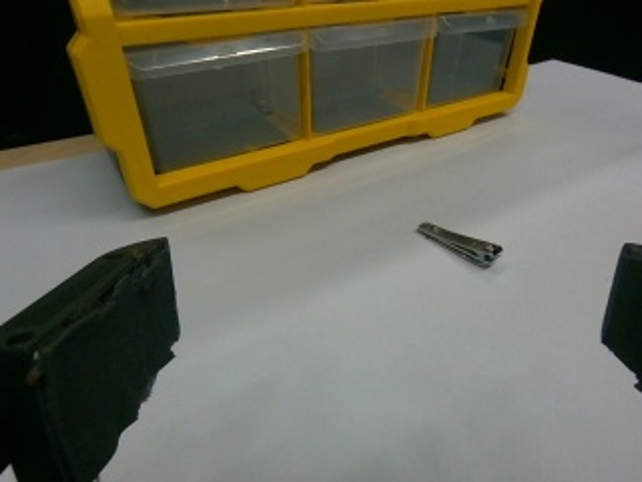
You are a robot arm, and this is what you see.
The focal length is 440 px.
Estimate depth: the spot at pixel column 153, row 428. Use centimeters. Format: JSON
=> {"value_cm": 18.1}
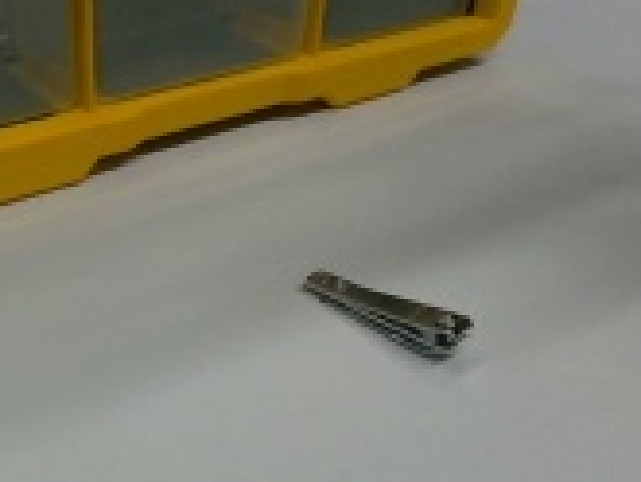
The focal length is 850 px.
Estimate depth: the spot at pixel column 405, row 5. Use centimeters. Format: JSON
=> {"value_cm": 44.7}
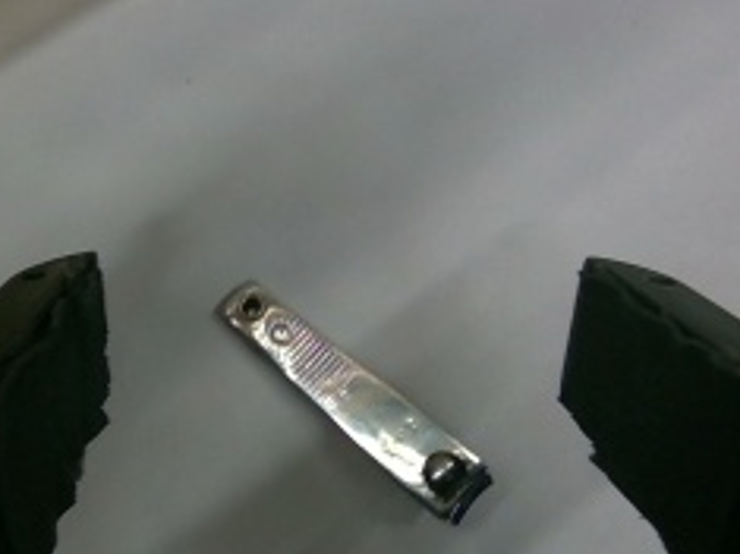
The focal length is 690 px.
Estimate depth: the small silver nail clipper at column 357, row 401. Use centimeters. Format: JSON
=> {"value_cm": 12.9}
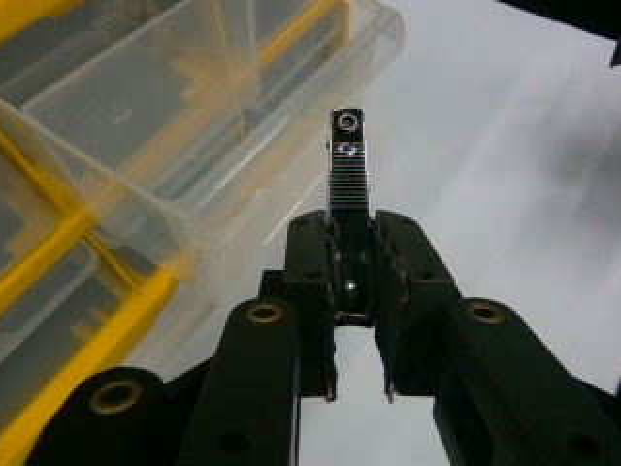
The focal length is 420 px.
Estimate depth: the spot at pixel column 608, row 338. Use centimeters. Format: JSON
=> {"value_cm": 29.4}
